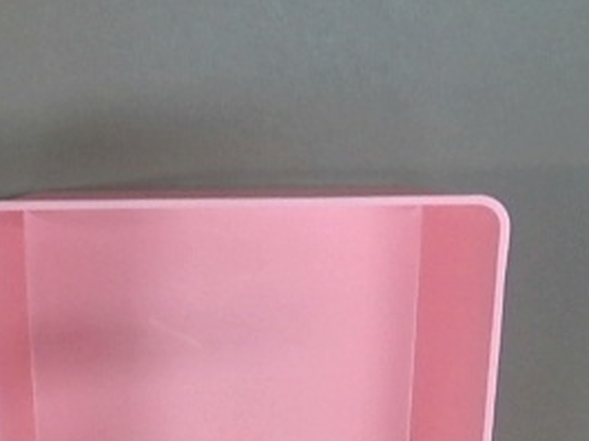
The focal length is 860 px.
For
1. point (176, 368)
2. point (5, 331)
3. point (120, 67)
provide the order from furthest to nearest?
point (176, 368) > point (120, 67) > point (5, 331)

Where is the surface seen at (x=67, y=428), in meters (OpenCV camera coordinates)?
(-0.132, 0.121, 0.480)

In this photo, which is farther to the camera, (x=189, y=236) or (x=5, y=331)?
(x=189, y=236)

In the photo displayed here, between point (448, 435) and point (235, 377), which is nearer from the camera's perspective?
point (448, 435)

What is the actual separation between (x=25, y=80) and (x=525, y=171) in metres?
0.27

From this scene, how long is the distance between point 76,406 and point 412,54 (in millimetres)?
270

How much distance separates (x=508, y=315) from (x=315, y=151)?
0.480 feet

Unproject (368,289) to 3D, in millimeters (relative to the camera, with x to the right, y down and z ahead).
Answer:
(40, 39, 489)

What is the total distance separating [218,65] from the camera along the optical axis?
459 millimetres

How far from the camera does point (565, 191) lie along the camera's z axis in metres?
0.49

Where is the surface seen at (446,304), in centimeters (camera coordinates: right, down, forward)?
(7.7, 4.4, 45.2)

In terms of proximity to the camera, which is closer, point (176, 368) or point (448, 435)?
point (448, 435)

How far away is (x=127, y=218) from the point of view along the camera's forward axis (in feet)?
1.52

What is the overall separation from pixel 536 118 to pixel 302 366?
0.610ft

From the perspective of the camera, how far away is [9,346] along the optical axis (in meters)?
0.43

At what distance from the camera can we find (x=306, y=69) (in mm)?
466

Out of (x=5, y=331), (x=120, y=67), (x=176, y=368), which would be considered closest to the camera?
(x=5, y=331)

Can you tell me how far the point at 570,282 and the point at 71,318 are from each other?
11.12 inches

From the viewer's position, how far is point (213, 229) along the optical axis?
1.546 feet

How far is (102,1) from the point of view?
44.6 cm

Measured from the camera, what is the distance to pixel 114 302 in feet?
1.54

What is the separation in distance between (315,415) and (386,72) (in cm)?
19.6

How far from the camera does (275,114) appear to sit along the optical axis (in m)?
0.47
